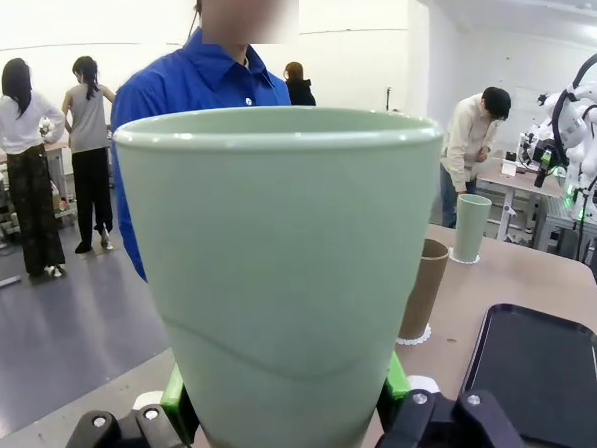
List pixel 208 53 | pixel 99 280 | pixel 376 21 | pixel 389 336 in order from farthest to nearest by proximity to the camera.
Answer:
pixel 376 21
pixel 99 280
pixel 208 53
pixel 389 336

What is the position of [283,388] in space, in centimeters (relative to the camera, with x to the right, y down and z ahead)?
(-0.3, 3.5, 7.3)

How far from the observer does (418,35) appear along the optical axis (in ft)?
11.356

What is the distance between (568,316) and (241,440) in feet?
2.620

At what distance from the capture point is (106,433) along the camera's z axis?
0.073 metres

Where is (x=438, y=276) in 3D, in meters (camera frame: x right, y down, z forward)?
(0.215, 0.079, 0.525)

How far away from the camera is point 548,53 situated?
12.447 feet

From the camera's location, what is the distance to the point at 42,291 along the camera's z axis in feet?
7.136

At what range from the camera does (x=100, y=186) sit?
9.116 ft

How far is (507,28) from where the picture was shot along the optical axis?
3859 mm

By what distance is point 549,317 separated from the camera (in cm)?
59.3

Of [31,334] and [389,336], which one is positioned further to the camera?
[31,334]

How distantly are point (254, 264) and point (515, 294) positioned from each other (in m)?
0.822

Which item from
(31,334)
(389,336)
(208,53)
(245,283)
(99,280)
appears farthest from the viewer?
(99,280)

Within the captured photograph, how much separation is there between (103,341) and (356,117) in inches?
84.44

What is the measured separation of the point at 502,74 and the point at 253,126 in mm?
5561

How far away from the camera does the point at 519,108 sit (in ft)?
14.207

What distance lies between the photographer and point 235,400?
0.077m

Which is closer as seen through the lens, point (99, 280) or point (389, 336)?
point (389, 336)

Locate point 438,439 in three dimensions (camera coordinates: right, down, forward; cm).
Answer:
(4.0, 6.0, 8.5)

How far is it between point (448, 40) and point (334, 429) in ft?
16.278

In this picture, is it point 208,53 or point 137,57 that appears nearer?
point 208,53

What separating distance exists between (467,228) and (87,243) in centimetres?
302.3
